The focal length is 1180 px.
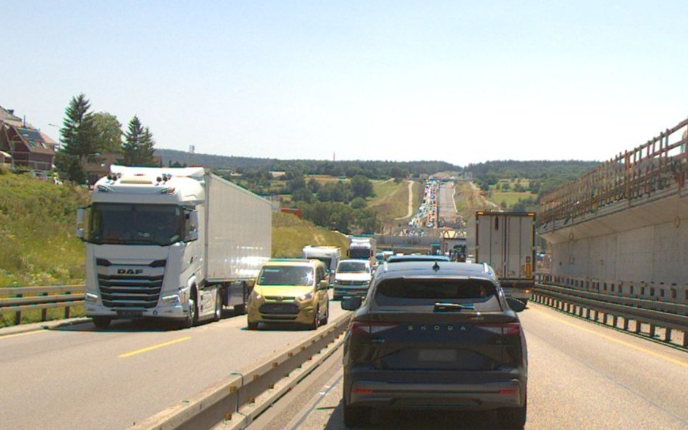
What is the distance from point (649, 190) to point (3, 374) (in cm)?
3117

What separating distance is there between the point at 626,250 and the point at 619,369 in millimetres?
38519

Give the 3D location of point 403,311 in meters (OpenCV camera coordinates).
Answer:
(0.54, 0.83, 10.65)

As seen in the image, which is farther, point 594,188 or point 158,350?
point 594,188

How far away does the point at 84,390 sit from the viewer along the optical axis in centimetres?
1505

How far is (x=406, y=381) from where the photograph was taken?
10541mm

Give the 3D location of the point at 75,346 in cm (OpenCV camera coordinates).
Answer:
(-508, 241, 2302)

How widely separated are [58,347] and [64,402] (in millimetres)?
9491

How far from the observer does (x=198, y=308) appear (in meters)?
31.5

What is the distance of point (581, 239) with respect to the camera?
7283cm

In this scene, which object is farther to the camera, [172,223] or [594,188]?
[594,188]

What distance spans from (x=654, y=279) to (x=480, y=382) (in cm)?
3285

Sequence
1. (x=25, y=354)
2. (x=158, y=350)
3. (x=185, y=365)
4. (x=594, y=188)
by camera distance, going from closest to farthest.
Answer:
1. (x=185, y=365)
2. (x=25, y=354)
3. (x=158, y=350)
4. (x=594, y=188)

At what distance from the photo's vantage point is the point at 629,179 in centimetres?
4852

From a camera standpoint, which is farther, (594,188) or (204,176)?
(594,188)

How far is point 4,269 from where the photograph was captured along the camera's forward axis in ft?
186

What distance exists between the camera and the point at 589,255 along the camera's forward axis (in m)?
69.0

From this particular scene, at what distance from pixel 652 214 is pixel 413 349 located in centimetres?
3843

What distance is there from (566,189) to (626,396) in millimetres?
57765

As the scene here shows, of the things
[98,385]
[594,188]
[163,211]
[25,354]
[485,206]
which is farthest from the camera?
[594,188]

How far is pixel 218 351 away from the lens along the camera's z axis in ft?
72.2

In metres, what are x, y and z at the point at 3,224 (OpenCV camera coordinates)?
(-22.78, 0.68, 81.88)

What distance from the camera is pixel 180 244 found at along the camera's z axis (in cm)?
3034
